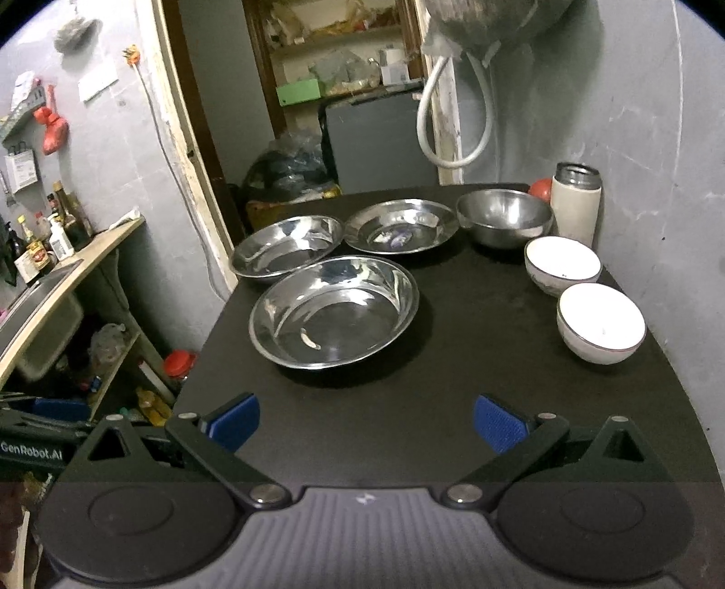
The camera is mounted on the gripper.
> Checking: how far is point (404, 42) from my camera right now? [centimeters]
roughly 144.6 cm
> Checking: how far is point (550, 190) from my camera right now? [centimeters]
roughly 38.0 cm
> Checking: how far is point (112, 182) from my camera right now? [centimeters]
roughly 81.3 cm
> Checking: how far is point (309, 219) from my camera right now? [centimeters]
roughly 48.3 cm
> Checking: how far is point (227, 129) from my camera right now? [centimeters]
roughly 175.1 cm
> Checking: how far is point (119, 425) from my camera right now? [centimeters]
roughly 6.8 cm
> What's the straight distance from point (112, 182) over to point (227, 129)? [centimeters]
roughly 117.2 cm
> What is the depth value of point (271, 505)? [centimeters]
roughly 5.0 cm
